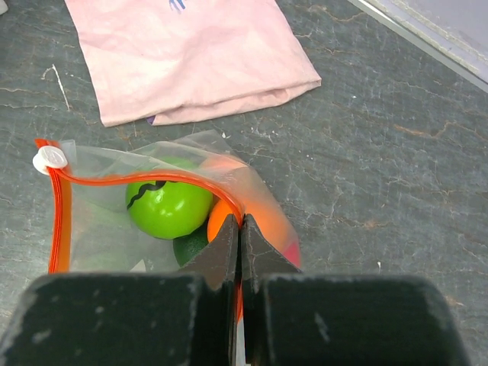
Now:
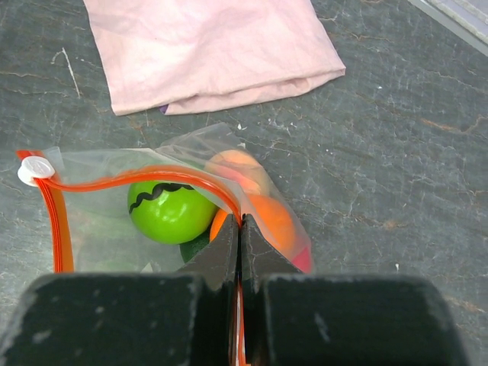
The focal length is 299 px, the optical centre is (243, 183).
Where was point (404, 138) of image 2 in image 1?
[379, 143]
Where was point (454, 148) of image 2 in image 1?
[425, 151]
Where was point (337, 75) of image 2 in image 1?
[314, 86]
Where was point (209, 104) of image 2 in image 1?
[194, 114]
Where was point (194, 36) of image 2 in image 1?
[179, 52]
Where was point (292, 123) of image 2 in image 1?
[273, 131]
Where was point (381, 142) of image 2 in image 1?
[358, 147]
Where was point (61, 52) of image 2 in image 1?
[51, 68]
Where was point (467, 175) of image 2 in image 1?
[439, 176]
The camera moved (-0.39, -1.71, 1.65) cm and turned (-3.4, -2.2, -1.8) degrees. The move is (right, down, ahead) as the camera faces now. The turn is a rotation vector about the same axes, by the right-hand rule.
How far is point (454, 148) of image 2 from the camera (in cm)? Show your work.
Same point in image 1: (425, 151)
Lens distortion: small
Without the rotation = (425, 151) rotated by (3.4, 2.2, 1.8) degrees = (444, 138)
Shift in x = 444 - 454 = -10 px
Pixels from centre = 444 - 243 = 201 px
Depth = (focal length · move right - pixels from centre · move ahead) / shift = (299 · (-0.39) - 201 · 1.65) / (-10) = (-116.61 - 331.65) / (-10) = -448.26 / (-10) = 44.8 cm
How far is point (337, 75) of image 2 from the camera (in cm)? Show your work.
Same point in image 1: (314, 86)
Lens distortion: small
Without the rotation = (314, 86) rotated by (3.4, 2.2, 1.8) degrees = (331, 67)
Shift in y = 67 - 75 = -8 px, too small to triangulate
Depth ≈ 41.3 cm
